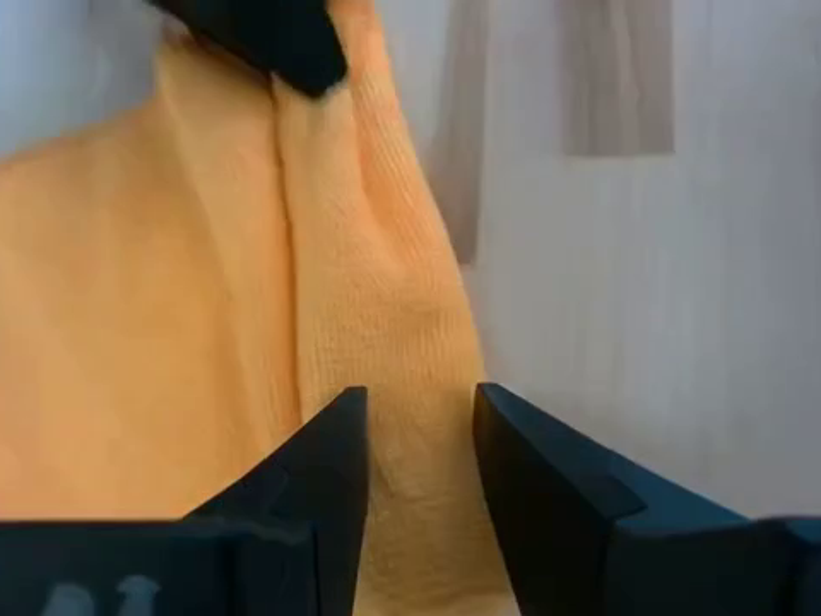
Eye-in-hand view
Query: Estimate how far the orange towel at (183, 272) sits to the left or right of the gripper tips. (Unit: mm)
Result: It's 59 mm to the left.
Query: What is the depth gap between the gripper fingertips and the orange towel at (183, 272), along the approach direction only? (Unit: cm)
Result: 4.7 cm in the pointing direction.
